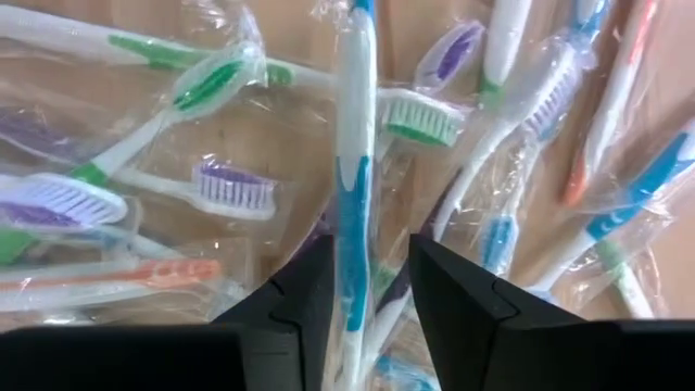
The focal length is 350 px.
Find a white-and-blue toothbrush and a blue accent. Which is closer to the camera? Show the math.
White-and-blue toothbrush: at (355, 135), depth ≈ 11.0 cm
Blue accent: at (667, 166), depth ≈ 14.8 cm
Comparison: 11.0 < 14.8
Closer: white-and-blue toothbrush
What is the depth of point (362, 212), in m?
0.11
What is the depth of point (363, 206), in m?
0.11
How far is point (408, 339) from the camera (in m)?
0.14
